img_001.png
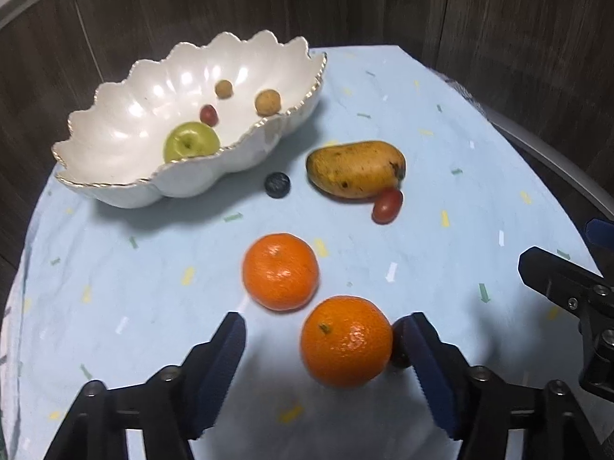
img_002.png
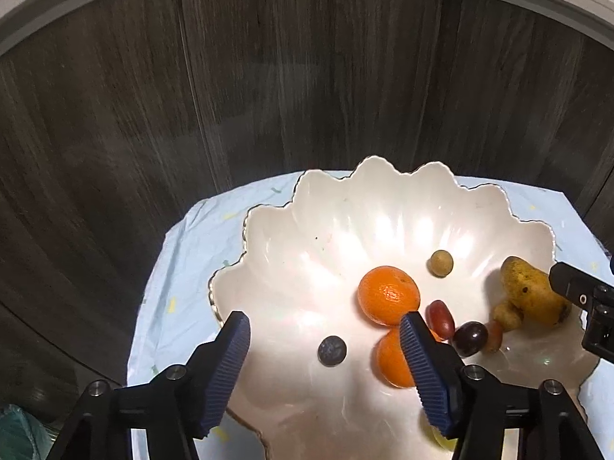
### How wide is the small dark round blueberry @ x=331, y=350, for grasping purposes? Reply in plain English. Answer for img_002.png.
Somewhere near 2.1 centimeters.

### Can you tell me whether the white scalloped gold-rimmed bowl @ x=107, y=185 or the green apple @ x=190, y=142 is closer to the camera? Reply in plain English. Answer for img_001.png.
The white scalloped gold-rimmed bowl is nearer the lens.

